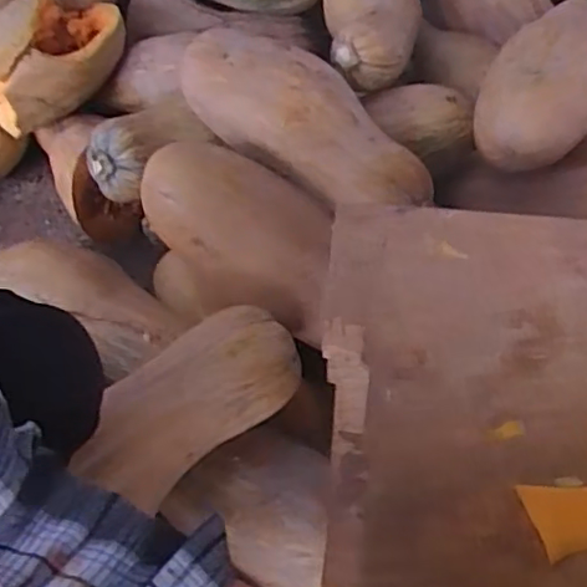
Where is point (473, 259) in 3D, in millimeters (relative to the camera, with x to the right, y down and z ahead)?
(133, -25, 522)

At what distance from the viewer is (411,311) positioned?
0.504m

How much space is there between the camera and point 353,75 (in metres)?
0.810

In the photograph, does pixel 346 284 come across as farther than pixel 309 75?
No

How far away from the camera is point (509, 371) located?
0.480 m

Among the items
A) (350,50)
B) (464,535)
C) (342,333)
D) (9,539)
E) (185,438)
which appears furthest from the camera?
(350,50)

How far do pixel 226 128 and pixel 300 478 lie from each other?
0.395 metres

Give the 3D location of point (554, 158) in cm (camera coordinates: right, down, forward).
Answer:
(28.0, -14.5, 76.5)

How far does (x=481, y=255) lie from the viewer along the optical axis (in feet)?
1.717

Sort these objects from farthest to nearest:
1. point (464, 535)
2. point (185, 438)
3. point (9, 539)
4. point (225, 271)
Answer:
point (225, 271) → point (185, 438) → point (464, 535) → point (9, 539)

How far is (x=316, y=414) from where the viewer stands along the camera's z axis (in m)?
0.737

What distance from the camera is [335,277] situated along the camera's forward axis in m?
0.523

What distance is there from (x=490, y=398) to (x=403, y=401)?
59 mm

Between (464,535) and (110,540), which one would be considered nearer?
(110,540)

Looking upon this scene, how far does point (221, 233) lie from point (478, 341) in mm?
305

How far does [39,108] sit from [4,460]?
707mm

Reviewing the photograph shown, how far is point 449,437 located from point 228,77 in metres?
0.492

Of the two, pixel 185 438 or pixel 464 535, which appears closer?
pixel 464 535

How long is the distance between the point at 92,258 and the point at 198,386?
0.909 ft

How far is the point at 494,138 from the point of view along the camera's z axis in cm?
74.4

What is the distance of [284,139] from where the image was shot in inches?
29.34

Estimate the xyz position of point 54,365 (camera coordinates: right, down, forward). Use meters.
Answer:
(-0.164, 0.049, 0.489)

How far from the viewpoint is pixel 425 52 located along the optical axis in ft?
3.150
